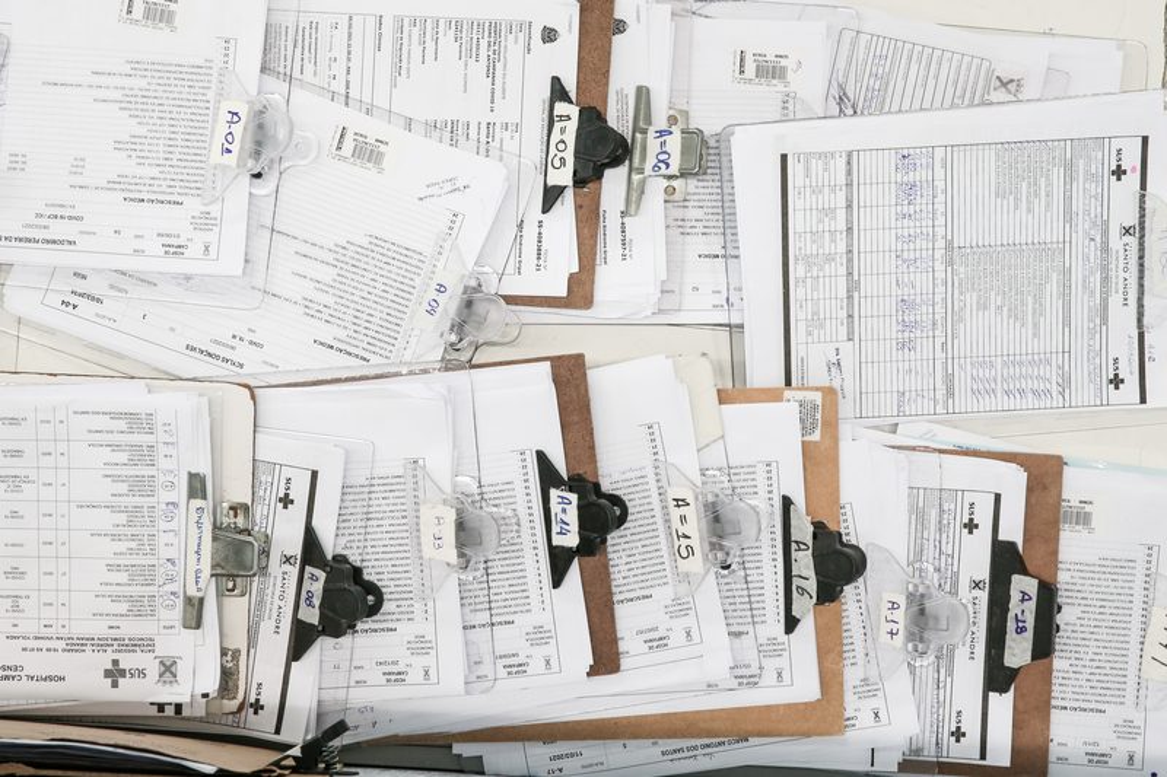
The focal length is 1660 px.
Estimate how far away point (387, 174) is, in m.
1.103
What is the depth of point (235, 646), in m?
1.091
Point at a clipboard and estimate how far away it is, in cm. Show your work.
Position in the image: (824, 629)
Edges: (667, 736), (836, 395)
Size in the image = √((836 − 667)² + (736 − 395)²) = 381 px
Actual size ≈ 26.0 cm
Distance = focal length × actual size / size in the image = 1660 × 26.0 / 381 = 113.3 cm
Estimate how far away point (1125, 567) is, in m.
1.157
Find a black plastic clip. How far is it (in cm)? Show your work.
Position in the image: (1017, 617)
Edges: (1008, 691), (1016, 543)
Size in the image = √((1016 − 1008)² + (691 − 543)²) = 148 px
Actual size ≈ 10.3 cm
Distance = focal length × actual size / size in the image = 1660 × 10.3 / 148 = 115.5 cm
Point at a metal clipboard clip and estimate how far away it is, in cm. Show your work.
Position in the image: (216, 550)
Edges: (199, 627), (206, 475)
Size in the image = √((206 − 199)² + (627 − 475)²) = 152 px
Actual size ≈ 9.9 cm
Distance = focal length × actual size / size in the image = 1660 × 9.9 / 152 = 108.1 cm
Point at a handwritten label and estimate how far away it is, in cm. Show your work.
Position in the image: (801, 567)
Edges: (801, 518), (803, 617)
Size in the image = √((803 − 801)² + (617 − 518)²) = 99 px
Actual size ≈ 6.7 cm
Distance = focal length × actual size / size in the image = 1660 × 6.7 / 99 = 112.3 cm
